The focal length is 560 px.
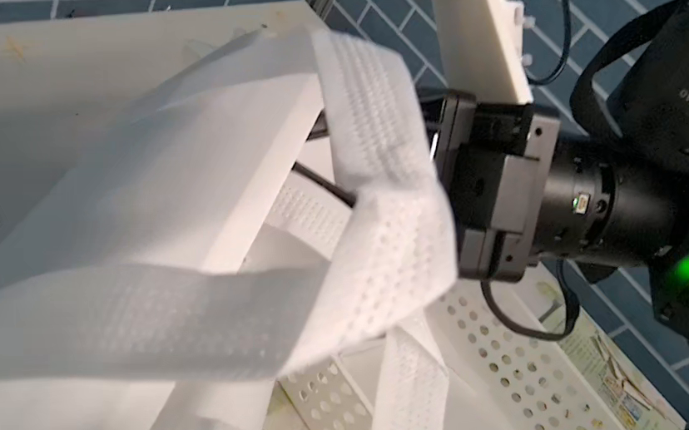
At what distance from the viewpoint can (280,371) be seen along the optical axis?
0.09m

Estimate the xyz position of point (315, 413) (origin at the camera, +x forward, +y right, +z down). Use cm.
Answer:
(42.1, -2.5, 13.8)

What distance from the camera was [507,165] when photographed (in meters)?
0.21

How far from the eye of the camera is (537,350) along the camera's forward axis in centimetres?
52.1

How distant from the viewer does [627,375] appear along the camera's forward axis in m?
0.69

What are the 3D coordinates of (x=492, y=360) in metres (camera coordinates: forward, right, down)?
(0.546, 0.132, 0.126)

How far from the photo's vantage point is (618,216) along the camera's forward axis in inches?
10.37

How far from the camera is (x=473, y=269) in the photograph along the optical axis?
0.725 ft

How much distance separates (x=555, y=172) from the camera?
0.25 metres

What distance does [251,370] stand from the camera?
9.4 cm

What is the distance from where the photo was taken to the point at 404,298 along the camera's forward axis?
9.8 cm
